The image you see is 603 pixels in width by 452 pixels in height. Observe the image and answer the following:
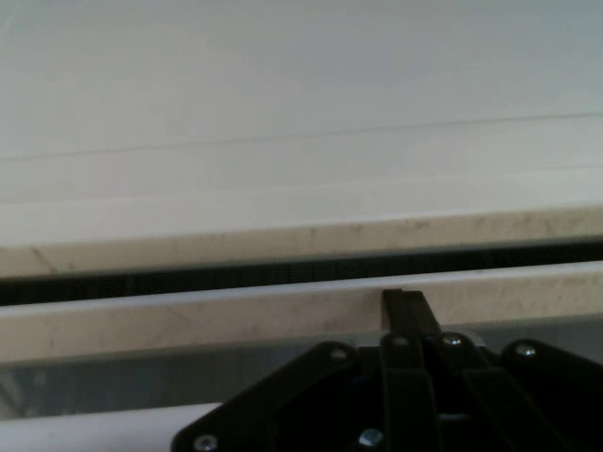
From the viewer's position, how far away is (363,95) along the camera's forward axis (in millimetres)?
273

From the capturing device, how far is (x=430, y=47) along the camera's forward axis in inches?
12.02

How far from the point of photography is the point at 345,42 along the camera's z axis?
0.313 meters

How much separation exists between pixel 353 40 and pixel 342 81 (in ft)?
0.146

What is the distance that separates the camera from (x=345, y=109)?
265mm

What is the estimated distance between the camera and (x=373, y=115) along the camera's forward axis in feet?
0.859

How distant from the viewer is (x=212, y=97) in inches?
10.93

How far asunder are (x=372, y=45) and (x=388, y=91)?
0.159ft

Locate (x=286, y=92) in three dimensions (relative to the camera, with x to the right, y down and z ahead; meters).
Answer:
(-0.007, -0.065, 0.278)

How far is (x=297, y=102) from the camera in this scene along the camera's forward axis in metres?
0.272

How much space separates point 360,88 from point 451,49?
0.204ft

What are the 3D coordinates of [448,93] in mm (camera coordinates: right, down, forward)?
(70, -63, 272)

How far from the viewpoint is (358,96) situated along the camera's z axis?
0.894 feet

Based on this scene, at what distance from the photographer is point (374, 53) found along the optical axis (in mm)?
304

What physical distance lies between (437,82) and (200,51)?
12.8 cm

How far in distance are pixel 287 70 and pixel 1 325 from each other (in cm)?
17.9

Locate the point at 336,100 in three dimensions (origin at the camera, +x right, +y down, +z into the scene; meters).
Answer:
(0.016, -0.060, 0.271)
